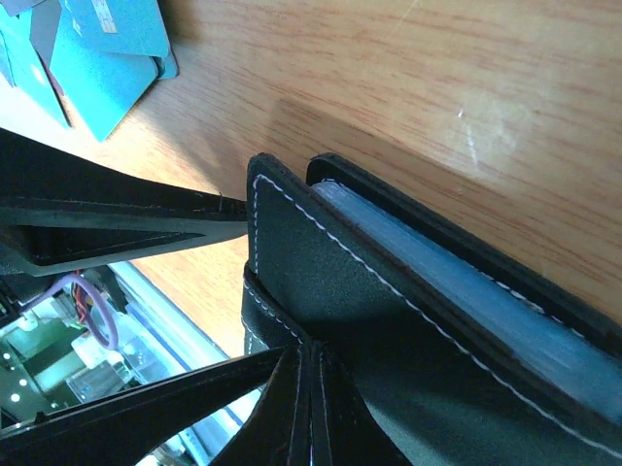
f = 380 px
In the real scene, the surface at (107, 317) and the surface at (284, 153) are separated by 0.33 m, point to point.
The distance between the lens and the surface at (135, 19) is 0.09 m.
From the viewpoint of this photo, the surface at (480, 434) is 0.06 m away.
